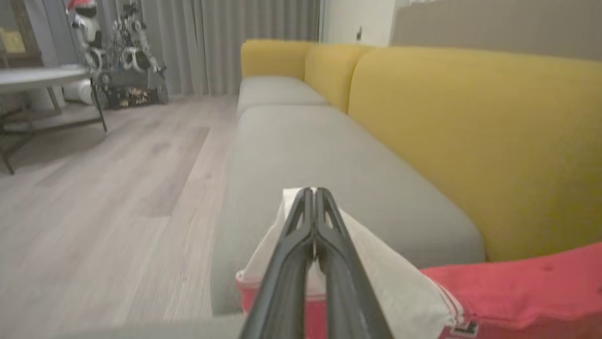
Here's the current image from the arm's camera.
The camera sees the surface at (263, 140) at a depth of 87.4 centimetres.
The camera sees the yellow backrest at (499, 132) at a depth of 52.3 centimetres.
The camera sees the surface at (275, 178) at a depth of 63.0 centimetres.
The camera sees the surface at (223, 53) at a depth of 324.4 centimetres.
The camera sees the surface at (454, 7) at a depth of 104.0 centimetres.
